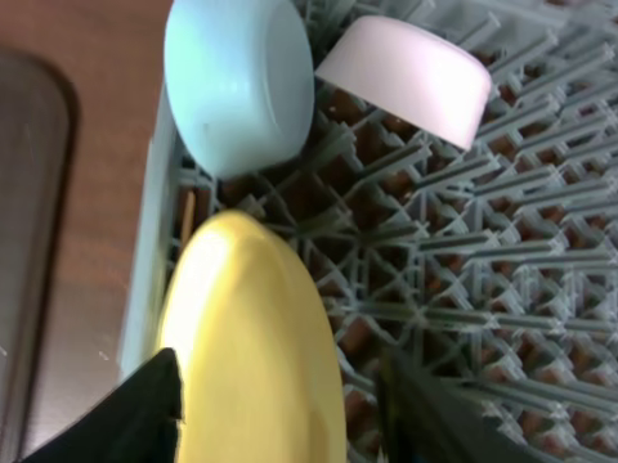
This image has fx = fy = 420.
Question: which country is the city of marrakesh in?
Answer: morocco

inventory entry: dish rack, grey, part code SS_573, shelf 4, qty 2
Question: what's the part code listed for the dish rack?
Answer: SS_573

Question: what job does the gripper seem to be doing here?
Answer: it seems to be putting dishes into a rack or taking them out.

Question: Find the depth of pixel 357,34. In centimetres, please.
Answer: 26 cm.

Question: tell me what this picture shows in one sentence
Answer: a close view from above of a grey rack holding yellow, light blue and pink dishes, with dark gripper fingers at the bottom edge.

Question: From where the camera stands, is pixel 56,100 or the light blue bowl at 238,77 closer?
Answer: The light blue bowl at 238,77.

Question: How much distance separates the camera from pixel 88,364, in centimetres?
Answer: 27 cm.

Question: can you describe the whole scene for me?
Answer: a grey rack with a criss-cross base sits on a brown surface, with a light blue dish and a pink one near the top. a yellow dish stands in the lower part, near two blurry dark gripper fingers. part of a dark, rounded-corner object is visible along the left edge.

